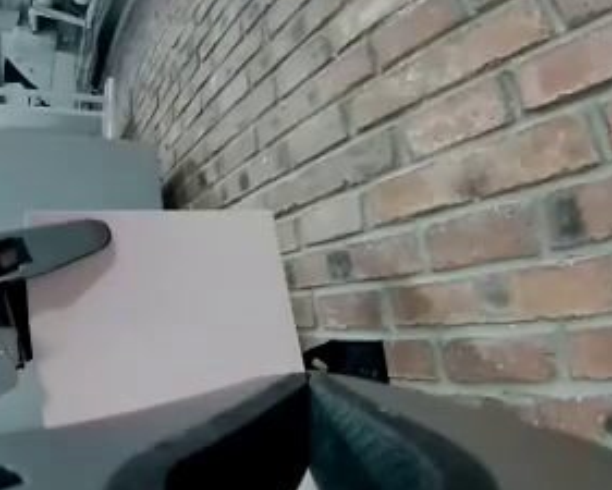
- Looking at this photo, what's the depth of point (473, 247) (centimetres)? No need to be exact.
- Estimated at 29 cm.
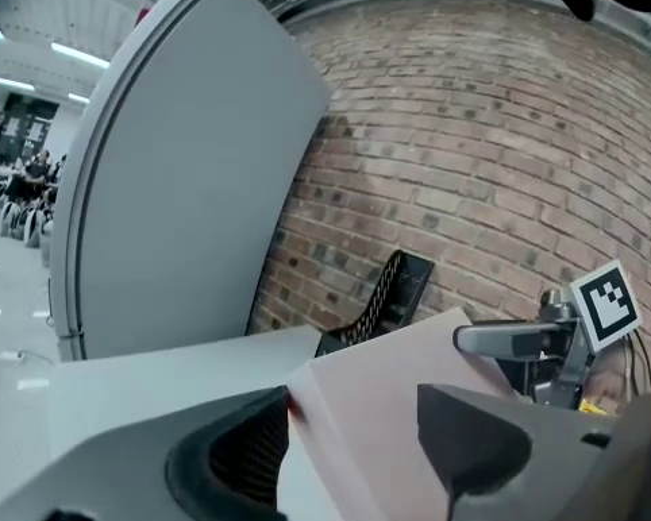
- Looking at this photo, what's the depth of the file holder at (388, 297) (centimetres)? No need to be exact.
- Estimated at 50 cm.
